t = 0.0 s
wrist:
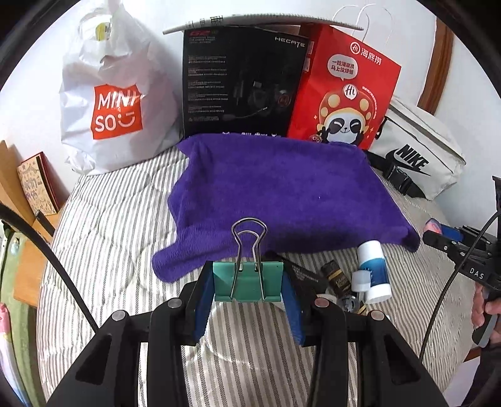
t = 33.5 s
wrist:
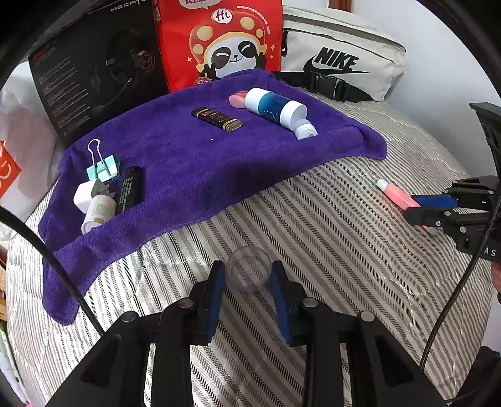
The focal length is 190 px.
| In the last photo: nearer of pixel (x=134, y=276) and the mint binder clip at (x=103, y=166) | Pixel (x=134, y=276) |
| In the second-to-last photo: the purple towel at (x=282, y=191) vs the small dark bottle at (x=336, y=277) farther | The purple towel |
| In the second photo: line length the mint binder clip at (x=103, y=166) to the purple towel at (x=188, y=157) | 0.103 m |
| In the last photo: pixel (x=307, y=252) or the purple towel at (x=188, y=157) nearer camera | Pixel (x=307, y=252) |
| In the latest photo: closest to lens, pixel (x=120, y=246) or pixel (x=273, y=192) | Pixel (x=120, y=246) |
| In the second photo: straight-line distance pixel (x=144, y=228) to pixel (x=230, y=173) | 0.073 m |
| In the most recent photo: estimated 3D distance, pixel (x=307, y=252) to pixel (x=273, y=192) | 0.059 m |
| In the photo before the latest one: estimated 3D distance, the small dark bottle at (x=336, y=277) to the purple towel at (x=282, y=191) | 0.148 m |
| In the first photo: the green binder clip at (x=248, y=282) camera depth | 0.108 m |
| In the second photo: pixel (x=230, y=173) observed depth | 0.129 m |
